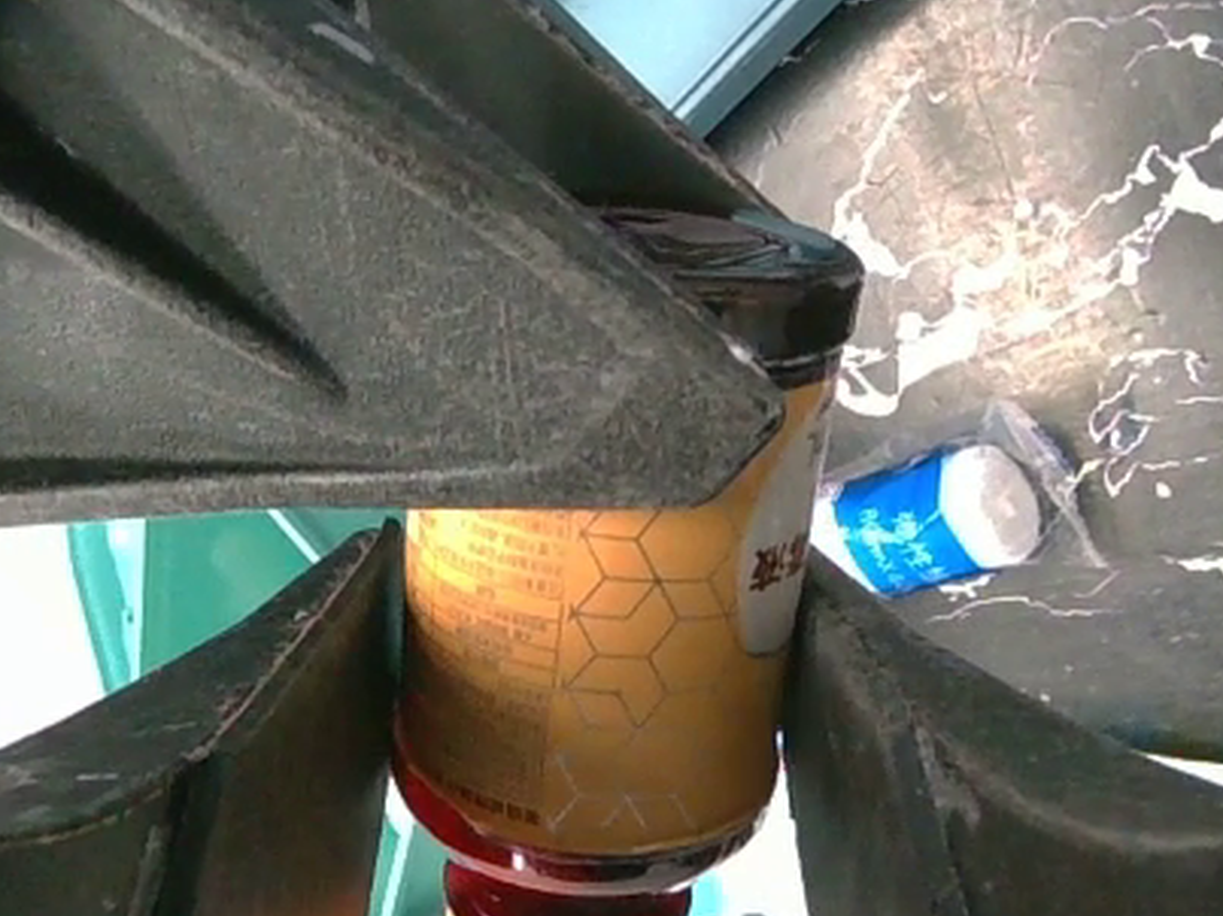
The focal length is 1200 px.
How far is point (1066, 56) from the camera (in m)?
0.263
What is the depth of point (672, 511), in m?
0.104
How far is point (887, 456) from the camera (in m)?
0.321
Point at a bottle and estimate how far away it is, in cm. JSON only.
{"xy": [596, 653], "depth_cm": 10.8}
